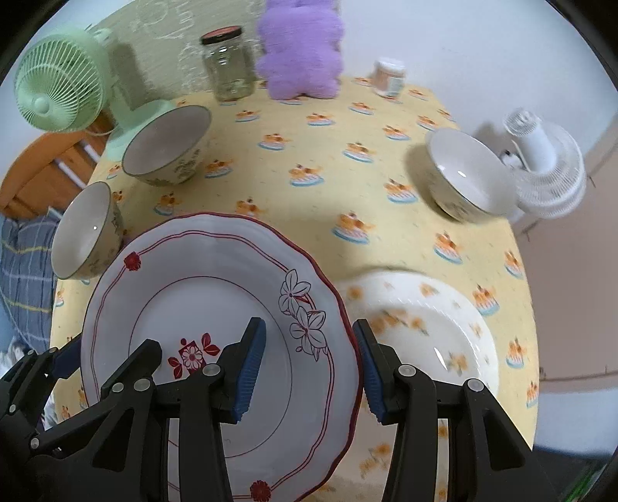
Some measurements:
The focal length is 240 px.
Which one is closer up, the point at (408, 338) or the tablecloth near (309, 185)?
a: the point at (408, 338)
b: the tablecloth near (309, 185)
a: the point at (408, 338)

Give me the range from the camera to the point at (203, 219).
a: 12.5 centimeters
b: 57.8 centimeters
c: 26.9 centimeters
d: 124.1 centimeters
a: 12.5 centimeters

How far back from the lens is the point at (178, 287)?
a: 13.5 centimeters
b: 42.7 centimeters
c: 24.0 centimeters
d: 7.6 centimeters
a: 13.5 centimeters

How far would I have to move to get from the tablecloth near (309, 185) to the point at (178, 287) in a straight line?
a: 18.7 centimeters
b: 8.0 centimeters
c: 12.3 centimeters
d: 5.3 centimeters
a: 18.7 centimeters

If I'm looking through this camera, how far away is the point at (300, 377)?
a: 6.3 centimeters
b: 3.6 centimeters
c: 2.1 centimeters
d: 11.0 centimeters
d: 11.0 centimeters

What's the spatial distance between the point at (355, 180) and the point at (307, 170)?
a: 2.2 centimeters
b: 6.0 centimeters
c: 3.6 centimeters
b: 6.0 centimeters

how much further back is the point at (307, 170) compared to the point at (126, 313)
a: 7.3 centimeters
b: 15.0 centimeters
b: 15.0 centimeters

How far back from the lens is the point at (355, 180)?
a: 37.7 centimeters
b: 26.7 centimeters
b: 26.7 centimeters

